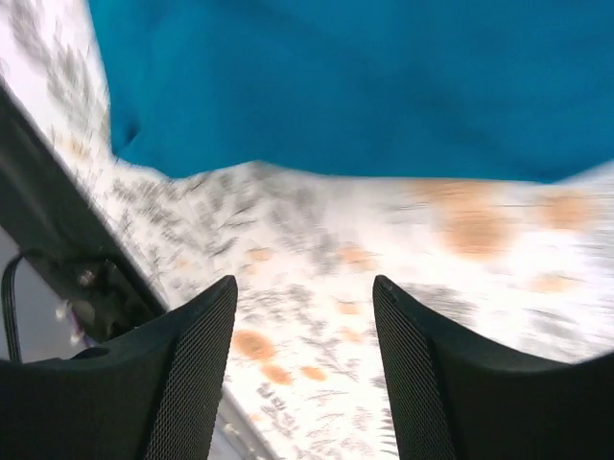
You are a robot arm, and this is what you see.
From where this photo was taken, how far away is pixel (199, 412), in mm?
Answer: About 97 mm.
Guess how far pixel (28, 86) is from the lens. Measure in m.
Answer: The camera is 0.214 m from pixel (28, 86).
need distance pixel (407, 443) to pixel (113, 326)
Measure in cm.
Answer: Roughly 32.1 cm in a straight line.
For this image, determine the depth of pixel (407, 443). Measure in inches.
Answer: Depth: 3.9 in.
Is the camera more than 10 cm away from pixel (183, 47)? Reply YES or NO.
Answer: YES.
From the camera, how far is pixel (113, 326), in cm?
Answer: It's about 34.3 cm away.
